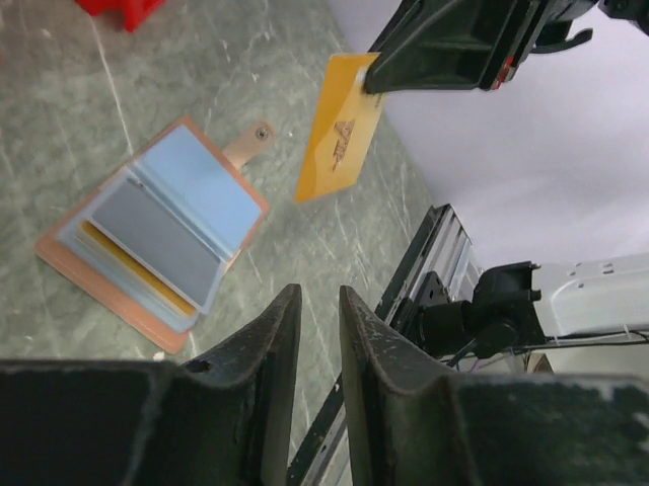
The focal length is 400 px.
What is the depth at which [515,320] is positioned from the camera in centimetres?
40.0

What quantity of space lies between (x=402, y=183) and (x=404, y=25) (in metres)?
0.409

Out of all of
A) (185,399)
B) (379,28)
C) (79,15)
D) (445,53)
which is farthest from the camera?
(379,28)

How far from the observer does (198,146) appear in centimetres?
31.4

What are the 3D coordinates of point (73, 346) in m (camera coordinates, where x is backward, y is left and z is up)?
(-0.220, 0.140, -0.057)

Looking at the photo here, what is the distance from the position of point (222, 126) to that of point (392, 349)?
0.319m

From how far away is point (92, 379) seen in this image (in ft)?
0.106

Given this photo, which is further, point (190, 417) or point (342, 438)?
point (342, 438)

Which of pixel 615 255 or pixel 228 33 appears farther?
pixel 615 255

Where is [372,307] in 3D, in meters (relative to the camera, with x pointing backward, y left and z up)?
(-0.447, -0.055, -0.069)

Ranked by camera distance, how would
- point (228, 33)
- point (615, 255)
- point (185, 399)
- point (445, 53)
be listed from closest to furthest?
point (185, 399) → point (445, 53) → point (228, 33) → point (615, 255)

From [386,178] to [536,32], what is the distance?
1.125 ft

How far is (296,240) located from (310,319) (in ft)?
0.251

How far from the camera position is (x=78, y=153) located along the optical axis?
25.3 centimetres

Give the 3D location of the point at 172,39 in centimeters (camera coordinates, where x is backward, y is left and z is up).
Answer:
(-33.9, 13.0, 17.8)

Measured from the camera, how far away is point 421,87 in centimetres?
22.0

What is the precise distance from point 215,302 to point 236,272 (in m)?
0.032

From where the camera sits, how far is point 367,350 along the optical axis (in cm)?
8.2

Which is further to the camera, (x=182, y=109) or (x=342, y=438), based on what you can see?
(x=342, y=438)

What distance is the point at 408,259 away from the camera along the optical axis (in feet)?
1.790

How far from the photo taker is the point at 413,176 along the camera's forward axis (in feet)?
2.097

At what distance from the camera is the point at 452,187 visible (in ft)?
2.290

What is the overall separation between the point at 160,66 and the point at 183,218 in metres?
0.136
